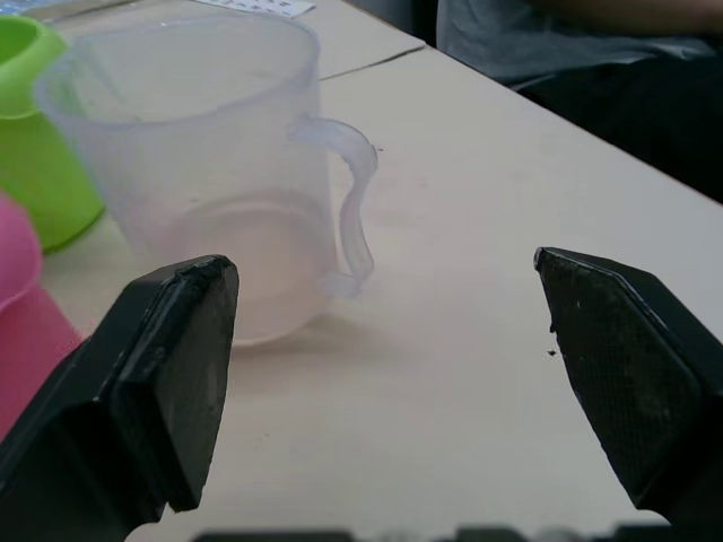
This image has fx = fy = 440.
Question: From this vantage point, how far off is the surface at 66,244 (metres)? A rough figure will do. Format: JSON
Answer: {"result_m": 0.25}

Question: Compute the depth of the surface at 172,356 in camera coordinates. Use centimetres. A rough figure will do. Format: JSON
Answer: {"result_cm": 6}

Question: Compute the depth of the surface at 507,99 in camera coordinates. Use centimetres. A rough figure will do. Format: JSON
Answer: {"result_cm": 34}

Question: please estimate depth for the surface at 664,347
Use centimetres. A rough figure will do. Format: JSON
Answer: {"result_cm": 6}

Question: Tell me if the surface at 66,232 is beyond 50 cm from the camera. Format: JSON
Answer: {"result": false}

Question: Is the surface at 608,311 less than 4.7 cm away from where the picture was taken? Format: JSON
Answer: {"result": false}

